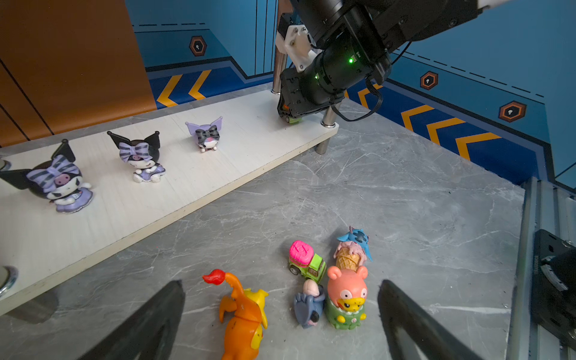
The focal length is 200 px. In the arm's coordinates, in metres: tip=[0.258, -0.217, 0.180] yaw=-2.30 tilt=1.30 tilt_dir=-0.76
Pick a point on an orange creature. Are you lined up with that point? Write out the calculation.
Orange creature: pixel (243, 338)
Going straight down, the gripper lands at: (260, 352)
Error right in the picture ≈ -0.016 m
Error up in the picture ≈ 0.009 m
Picture right, in the arm's axes = (cos(yaw), sin(yaw)) = (cos(-2.30), sin(-2.30)) = (-0.666, -0.746)
Picture up, in the arm's axes = (-sin(yaw), cos(yaw)) = (0.746, -0.666)
Move = error right · picture right + error up · picture up = -0.016 · (-0.666, -0.746) + 0.009 · (0.746, -0.666) = (0.017, 0.006) m
Target = tip + move = (0.258, -0.217) + (0.017, 0.006) = (0.275, -0.211) m
Distance to move = √(0.017² + 0.006²) = 0.018 m
Lined up (within 0.02 m)? 0.018 < 0.02, so yes
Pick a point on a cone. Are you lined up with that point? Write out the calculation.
Cone: pixel (346, 260)
Going straight down, the gripper lands at: (260, 352)
Error right in the picture ≈ 0.105 m
Error up in the picture ≈ 0.088 m
Picture right, in the arm's axes = (cos(yaw), sin(yaw)) = (cos(-2.30), sin(-2.30)) = (-0.666, -0.746)
Picture up, in the arm's axes = (-sin(yaw), cos(yaw)) = (0.746, -0.666)
Move = error right · picture right + error up · picture up = 0.105 · (-0.666, -0.746) + 0.088 · (0.746, -0.666) = (-0.004, -0.137) m
Target = tip + move = (0.258, -0.217) + (-0.004, -0.137) = (0.254, -0.354) m
Distance to move = √((-0.004)² + (-0.137)²) = 0.137 m
Lined up (within 0.02 m)? 0.137 ≥ 0.02, so no
